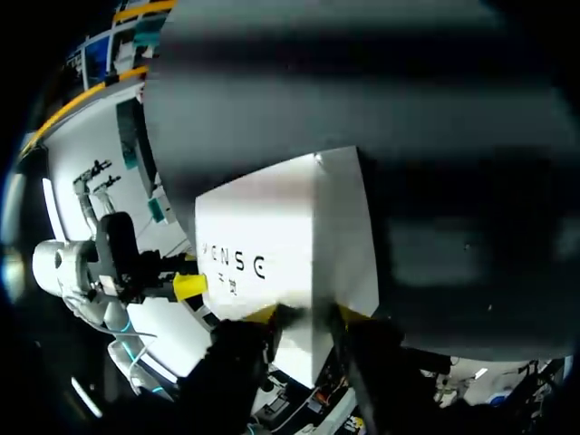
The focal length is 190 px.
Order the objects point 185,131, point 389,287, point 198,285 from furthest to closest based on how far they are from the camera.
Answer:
point 185,131, point 198,285, point 389,287

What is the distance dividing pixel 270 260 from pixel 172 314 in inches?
135.21

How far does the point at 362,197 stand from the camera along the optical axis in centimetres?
11.6

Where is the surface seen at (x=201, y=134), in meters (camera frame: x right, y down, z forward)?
(-0.145, -0.140, 0.216)

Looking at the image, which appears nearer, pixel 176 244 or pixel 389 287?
pixel 389 287

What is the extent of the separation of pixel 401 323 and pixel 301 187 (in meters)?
0.17

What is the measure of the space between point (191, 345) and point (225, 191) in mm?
3769

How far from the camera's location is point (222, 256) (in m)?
0.16

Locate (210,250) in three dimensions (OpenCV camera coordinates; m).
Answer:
(-0.095, 0.018, 0.179)

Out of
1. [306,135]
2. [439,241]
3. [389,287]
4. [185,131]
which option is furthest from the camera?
[185,131]

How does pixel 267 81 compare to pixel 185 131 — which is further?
pixel 185 131

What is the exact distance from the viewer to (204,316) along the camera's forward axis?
8.702 ft

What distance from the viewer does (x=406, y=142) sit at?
0.283 feet

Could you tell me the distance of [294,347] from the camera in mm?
100

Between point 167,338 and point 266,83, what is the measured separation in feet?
11.86

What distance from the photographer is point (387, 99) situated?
0.08m

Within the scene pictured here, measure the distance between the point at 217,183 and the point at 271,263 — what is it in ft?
0.65

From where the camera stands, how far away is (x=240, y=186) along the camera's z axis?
13.1 centimetres

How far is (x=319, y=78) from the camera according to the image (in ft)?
0.31

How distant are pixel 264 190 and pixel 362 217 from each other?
2.49 inches

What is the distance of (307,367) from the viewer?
0.308 ft

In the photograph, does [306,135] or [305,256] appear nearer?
[305,256]

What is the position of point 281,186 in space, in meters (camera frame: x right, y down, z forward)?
(-0.011, -0.024, 0.096)
